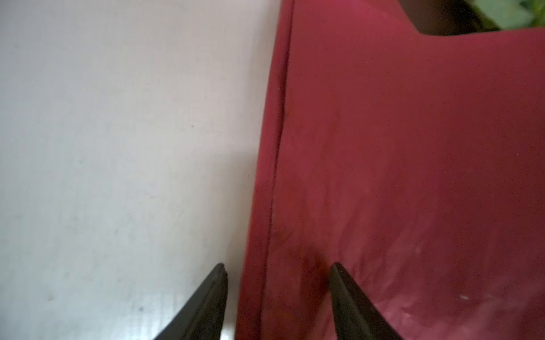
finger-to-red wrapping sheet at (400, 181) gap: 90 mm
